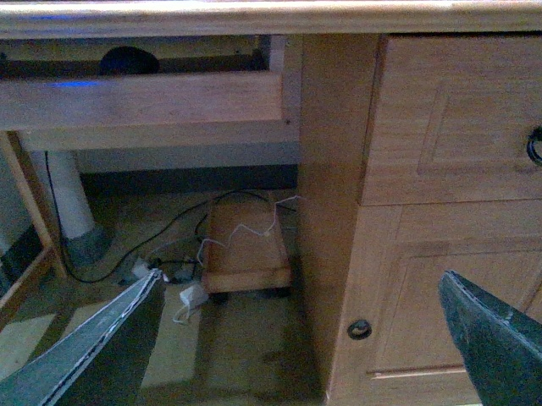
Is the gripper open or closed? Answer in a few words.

It is open.

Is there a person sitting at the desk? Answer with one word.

No

From the camera, how far is the spot at <527, 392> (metres)?

0.071 m

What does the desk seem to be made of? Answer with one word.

Wood

Say the depth of the spot at <92, 270>. Answer in metres.

1.164 m

Looking at this photo, is the desk drawers @ <449, 119> farther from the camera than the spot at <515, 238>?

no

